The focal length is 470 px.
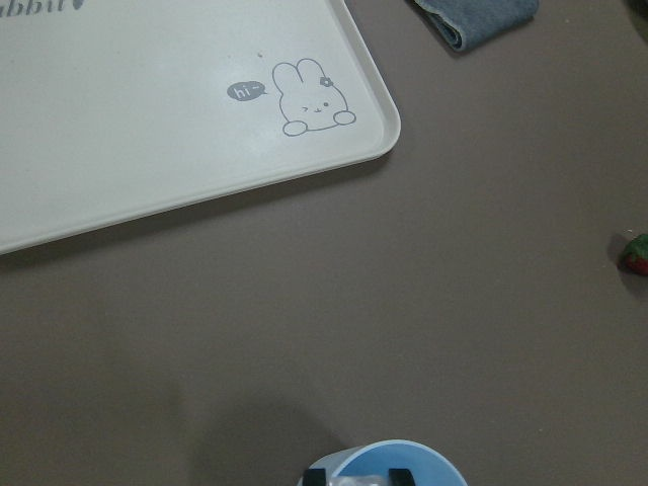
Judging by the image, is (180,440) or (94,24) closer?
(180,440)

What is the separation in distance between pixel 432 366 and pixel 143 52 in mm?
294

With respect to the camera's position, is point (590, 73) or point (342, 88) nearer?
point (342, 88)

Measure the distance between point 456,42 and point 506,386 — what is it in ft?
0.95

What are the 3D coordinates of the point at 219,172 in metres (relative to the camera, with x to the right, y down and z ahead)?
(-0.070, -0.049, 0.315)

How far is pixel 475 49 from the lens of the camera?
425 mm

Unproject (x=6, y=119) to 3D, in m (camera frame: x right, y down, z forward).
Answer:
(-0.196, -0.078, 0.289)

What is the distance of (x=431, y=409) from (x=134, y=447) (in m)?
0.18

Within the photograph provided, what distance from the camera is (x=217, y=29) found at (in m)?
0.35

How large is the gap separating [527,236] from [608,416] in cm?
14.1

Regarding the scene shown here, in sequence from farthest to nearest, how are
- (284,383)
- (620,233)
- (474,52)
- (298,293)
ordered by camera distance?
(474,52) → (620,233) → (298,293) → (284,383)

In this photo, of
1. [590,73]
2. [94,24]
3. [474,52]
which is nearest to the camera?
[94,24]

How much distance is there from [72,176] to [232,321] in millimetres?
132

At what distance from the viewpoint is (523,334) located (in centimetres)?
33.8

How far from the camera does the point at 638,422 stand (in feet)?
1.11

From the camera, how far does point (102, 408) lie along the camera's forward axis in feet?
0.83

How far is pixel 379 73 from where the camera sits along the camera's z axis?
14.70 inches

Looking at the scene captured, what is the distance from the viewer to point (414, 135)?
37.3 centimetres

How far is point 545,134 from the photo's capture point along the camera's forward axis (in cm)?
41.3

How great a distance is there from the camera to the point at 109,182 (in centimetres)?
29.3

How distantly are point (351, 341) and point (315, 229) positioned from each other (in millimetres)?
79

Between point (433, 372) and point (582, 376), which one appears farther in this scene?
point (582, 376)

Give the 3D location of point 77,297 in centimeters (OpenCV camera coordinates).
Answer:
(-14.0, 2.9, 26.7)
